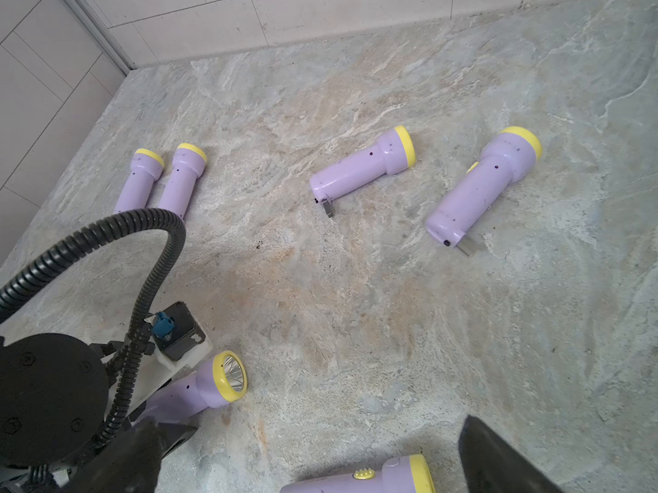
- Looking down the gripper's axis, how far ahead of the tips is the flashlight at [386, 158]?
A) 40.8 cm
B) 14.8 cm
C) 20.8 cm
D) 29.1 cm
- D)
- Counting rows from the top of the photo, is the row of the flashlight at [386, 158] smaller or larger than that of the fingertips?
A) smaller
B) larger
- A)
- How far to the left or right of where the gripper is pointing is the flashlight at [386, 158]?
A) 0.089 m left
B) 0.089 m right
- B)
